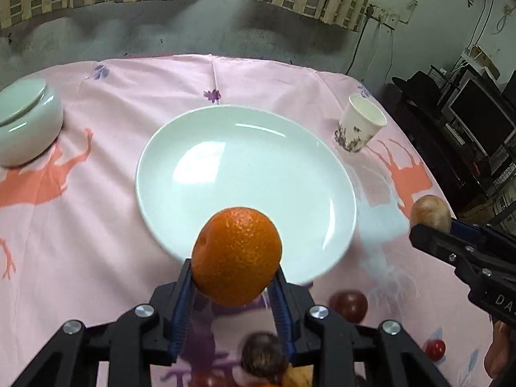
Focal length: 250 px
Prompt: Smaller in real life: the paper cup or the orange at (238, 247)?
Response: The orange.

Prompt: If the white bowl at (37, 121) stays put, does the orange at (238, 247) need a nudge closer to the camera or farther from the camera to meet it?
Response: Farther.

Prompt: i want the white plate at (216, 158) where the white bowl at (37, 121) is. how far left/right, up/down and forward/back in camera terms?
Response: Left: 0.232 m / up: 0.048 m / back: 0.075 m.

